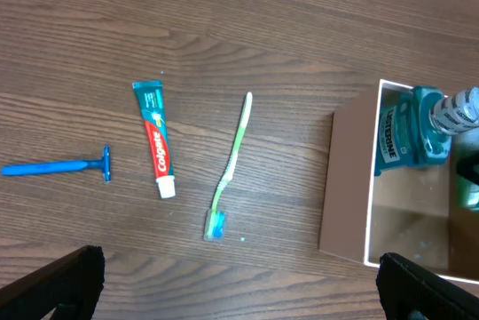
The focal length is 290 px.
- how far till the fingertips are even with the blue razor
- 207 mm.
- Is the bottle further left than the gripper is?
- No.
- Still short of the bottle after the jaws advance 90 mm straight ahead?
- Yes.
- What forward advance puts the fingertips level with the toothpaste tube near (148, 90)?
- 279 mm.
- Compute the lateral displacement of the blue razor from the center of the fingertips.
- 194 mm left.
